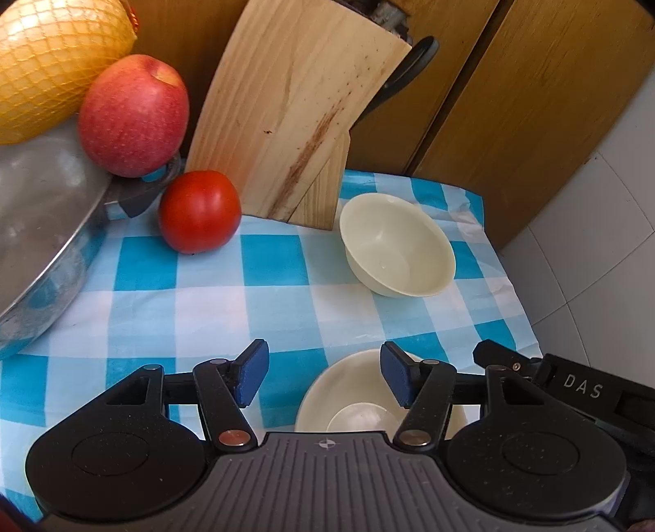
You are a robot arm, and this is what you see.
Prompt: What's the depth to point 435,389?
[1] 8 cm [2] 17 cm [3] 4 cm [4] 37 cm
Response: [1]

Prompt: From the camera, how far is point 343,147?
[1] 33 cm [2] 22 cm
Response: [2]

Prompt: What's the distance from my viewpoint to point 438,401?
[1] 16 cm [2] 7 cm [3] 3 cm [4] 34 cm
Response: [2]

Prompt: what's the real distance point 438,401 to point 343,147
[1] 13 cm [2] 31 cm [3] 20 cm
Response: [3]

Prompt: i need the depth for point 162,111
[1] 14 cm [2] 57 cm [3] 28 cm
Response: [1]

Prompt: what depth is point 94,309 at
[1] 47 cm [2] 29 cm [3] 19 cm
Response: [3]

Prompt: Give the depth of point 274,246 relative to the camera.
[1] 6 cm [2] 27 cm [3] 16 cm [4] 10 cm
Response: [2]

